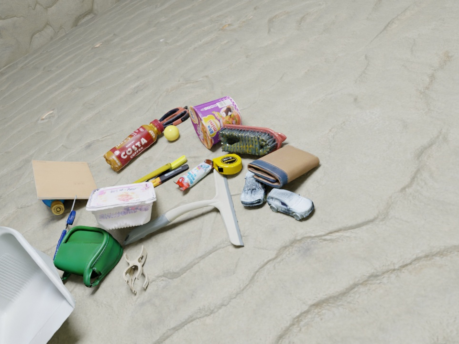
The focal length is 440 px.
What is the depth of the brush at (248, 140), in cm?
96.4
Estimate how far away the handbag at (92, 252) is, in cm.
89.3
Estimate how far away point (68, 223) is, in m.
0.99
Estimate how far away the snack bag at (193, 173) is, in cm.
97.8
